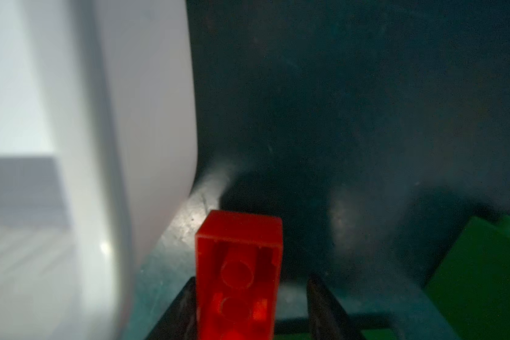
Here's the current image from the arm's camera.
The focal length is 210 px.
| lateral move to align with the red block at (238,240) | Left 0.1 inches. |
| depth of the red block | 2.9 inches. |
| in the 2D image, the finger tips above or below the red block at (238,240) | Below. |
